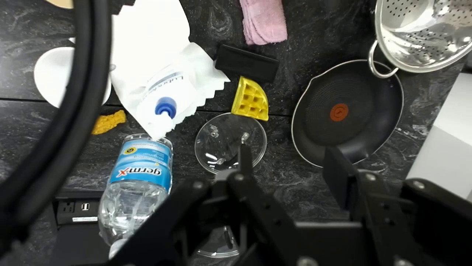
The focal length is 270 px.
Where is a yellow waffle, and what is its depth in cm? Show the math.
Pixel: (250, 99)
Endpoints: (235, 94), (268, 102)
Size in the image = sqrt((268 - 235)^2 + (102 - 94)^2) = 34 px
True size ≈ 7.1 cm
Depth = focal length * true size / size in the image = 270 * 7.1 / 34 = 56.4 cm
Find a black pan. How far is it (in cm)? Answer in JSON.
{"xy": [331, 95], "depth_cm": 62.4}
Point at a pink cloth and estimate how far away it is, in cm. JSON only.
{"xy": [263, 20], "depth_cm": 50.0}
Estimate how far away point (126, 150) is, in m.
0.520
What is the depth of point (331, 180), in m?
0.156
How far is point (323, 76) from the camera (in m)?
0.572
